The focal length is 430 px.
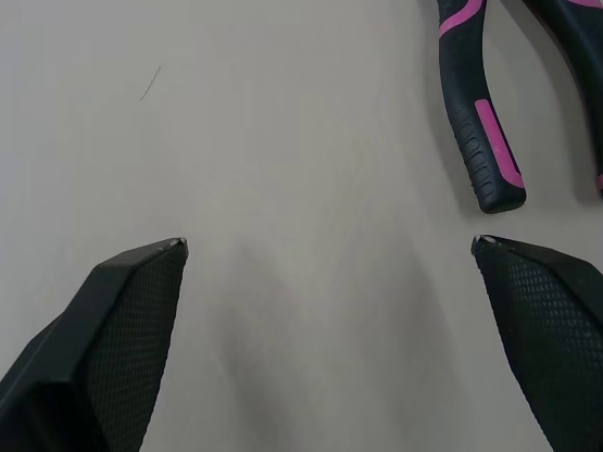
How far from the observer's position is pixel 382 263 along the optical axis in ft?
0.406

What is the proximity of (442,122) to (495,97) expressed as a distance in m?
0.019

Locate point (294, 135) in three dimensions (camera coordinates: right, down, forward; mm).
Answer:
(-2, -29, 136)

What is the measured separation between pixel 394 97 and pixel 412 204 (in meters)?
0.037

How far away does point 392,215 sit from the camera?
12.7 cm

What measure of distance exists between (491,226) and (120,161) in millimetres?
118

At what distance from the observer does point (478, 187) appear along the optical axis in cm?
12.3

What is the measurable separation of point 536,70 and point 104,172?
143 mm

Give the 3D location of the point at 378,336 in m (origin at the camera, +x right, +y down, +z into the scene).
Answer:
(0.021, 0.031, 0.119)

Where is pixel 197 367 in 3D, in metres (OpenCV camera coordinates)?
(-0.029, 0.040, 0.119)

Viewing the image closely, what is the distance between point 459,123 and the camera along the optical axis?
0.127 m

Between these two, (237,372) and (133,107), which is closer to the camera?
(237,372)

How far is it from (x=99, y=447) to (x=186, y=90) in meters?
0.113

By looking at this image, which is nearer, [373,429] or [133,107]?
[373,429]

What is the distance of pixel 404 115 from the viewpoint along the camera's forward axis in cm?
13.5

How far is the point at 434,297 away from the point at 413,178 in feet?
0.118

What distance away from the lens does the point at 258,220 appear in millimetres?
130

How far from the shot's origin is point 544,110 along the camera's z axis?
0.131m

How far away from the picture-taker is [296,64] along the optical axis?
0.468ft

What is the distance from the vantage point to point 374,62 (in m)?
0.140
